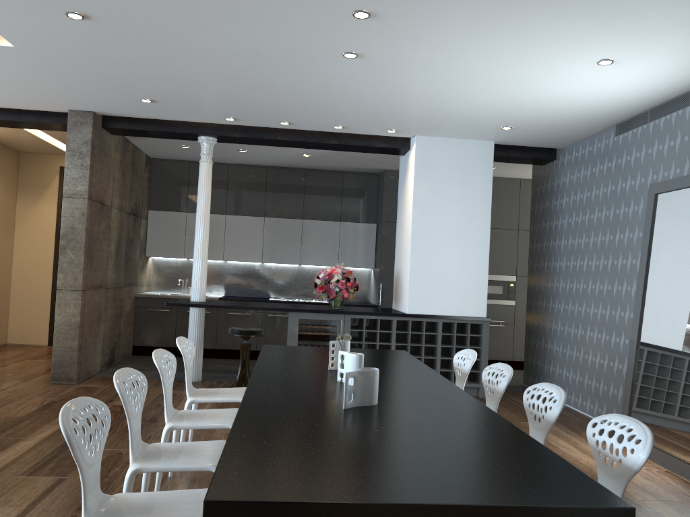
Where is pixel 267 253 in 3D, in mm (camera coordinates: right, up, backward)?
(-1210, 79, -9375)

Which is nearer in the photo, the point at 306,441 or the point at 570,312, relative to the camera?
the point at 306,441

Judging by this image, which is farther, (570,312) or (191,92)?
(570,312)

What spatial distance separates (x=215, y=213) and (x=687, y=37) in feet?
22.7

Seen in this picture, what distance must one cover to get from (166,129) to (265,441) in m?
5.54

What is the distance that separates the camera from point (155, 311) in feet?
28.9

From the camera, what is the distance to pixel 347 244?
9489mm

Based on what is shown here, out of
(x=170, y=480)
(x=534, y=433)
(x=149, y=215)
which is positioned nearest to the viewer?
(x=534, y=433)

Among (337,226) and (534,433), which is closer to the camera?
(534,433)

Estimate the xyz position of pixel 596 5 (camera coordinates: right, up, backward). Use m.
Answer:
(1.47, 1.48, -3.49)

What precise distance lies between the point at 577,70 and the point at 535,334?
400 centimetres

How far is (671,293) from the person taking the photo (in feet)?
15.8

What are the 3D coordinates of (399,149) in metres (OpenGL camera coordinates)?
(0.66, 1.32, -7.24)

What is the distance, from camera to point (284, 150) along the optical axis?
815 centimetres

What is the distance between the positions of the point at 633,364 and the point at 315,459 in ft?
13.6

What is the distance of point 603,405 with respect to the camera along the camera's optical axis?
5.96m

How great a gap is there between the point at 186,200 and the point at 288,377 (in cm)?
640

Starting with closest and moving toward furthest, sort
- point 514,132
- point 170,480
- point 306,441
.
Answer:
1. point 306,441
2. point 170,480
3. point 514,132

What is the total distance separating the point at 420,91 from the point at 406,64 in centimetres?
66

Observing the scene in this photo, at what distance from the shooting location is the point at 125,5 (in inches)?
151

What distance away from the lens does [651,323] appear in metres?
5.04

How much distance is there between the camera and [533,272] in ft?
25.8

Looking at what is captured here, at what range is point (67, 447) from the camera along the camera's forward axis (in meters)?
4.30
